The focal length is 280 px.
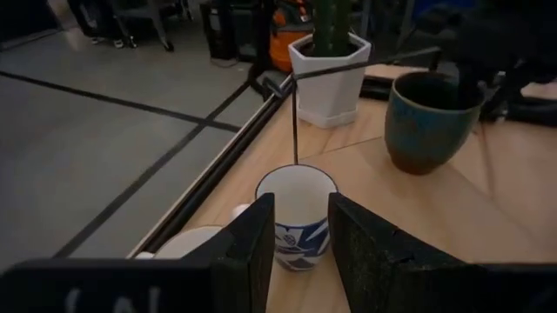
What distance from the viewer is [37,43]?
388.1 centimetres

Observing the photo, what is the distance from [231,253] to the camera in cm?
6.2

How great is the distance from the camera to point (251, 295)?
6.2 centimetres

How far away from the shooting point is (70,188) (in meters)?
1.734

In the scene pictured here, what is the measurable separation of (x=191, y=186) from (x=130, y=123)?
2.154 m

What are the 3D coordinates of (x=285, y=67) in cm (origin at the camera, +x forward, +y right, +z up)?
(260.4, 5.0, 85.0)

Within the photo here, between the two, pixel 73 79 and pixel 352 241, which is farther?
pixel 73 79

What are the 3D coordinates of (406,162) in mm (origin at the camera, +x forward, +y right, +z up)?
(367, 165, -4)

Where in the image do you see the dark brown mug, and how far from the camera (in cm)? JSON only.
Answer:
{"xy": [432, 117], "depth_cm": 31.0}

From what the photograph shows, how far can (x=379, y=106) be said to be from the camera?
0.584 metres

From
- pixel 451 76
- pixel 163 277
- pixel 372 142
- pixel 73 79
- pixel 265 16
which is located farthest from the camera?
pixel 73 79

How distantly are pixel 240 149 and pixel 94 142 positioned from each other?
2071 millimetres

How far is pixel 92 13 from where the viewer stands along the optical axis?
11.311 ft

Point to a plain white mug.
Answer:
(188, 245)

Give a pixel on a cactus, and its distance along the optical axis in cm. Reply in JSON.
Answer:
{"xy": [332, 26], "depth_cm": 45.6}

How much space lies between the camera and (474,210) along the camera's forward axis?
33.3cm

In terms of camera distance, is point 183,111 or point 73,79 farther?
point 73,79

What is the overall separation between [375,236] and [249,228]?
0.032 meters

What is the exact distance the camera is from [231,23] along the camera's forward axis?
280.1cm

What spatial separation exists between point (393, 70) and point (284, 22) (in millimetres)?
2108
